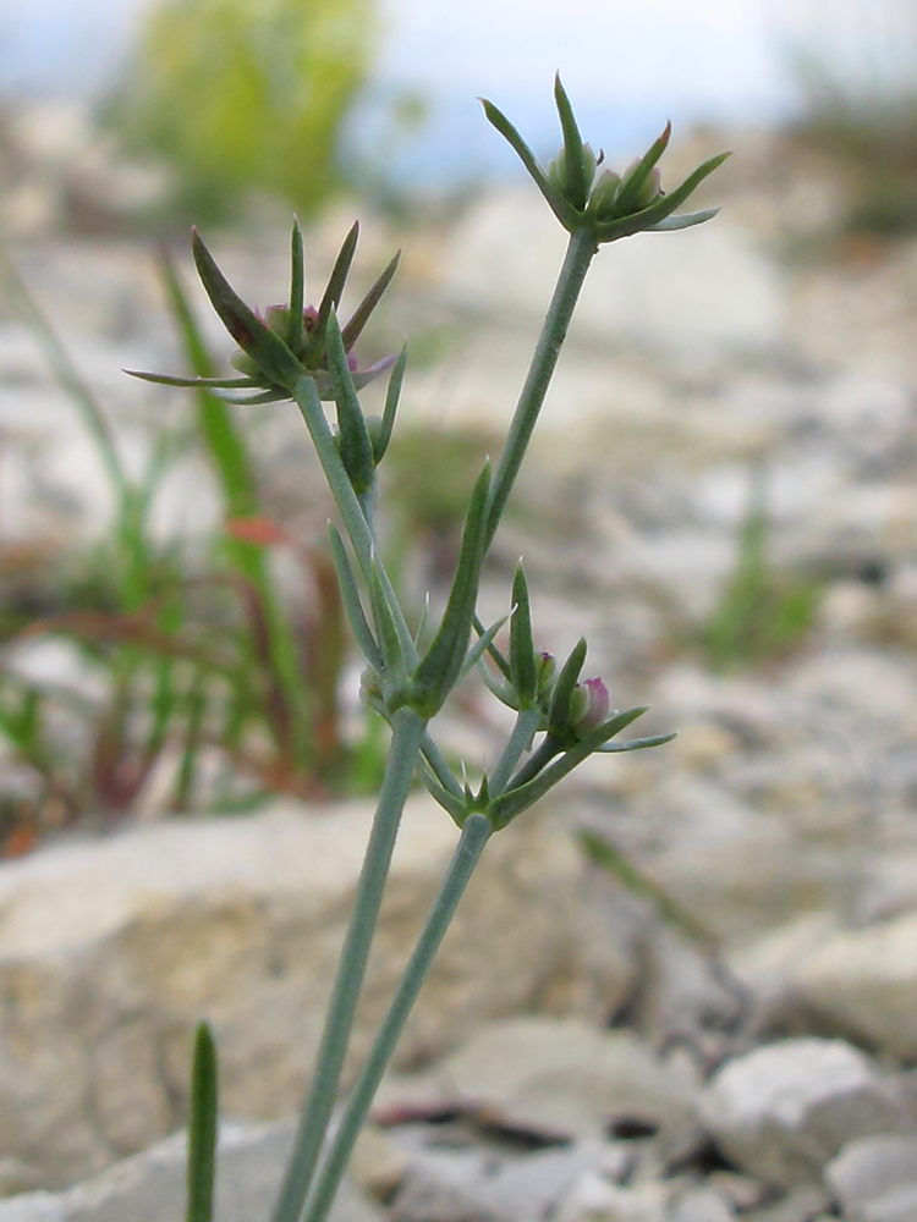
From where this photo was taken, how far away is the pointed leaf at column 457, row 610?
about 12.9cm
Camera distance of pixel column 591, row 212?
about 13.2cm
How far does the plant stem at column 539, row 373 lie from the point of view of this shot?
about 13.1cm
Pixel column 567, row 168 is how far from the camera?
about 13.1cm
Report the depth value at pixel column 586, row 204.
about 13.3cm
